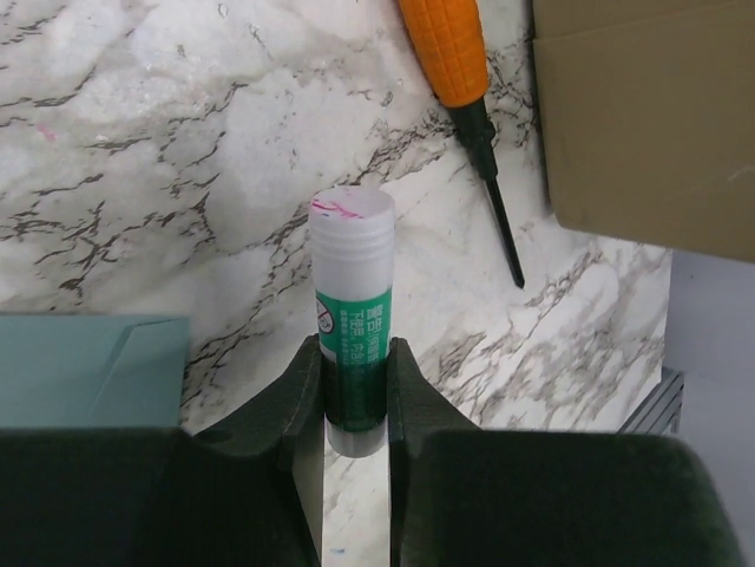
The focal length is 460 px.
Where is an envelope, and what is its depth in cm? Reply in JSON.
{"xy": [74, 371], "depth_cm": 13.1}
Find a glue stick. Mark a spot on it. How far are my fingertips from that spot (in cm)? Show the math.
Where the fingertips would meet: at (360, 348), depth: about 14.9 cm
Glue stick: at (352, 219), depth: about 9.7 cm
Ahead = object depth - fingertip depth = 9.7 - 14.9 = -5.2 cm
Right of the fingertips: about 0.1 cm
Down from the fingertips: about -3.3 cm
Total distance = sqrt(ahead^2 + right^2 + down^2) = sqrt((-5.2)^2 + 0.1^2 + (-3.3)^2) = 6.2 cm
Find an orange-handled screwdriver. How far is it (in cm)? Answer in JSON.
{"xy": [444, 28], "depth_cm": 17.0}
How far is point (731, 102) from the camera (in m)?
0.176
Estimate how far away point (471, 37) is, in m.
0.174
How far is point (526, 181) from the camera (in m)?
0.262
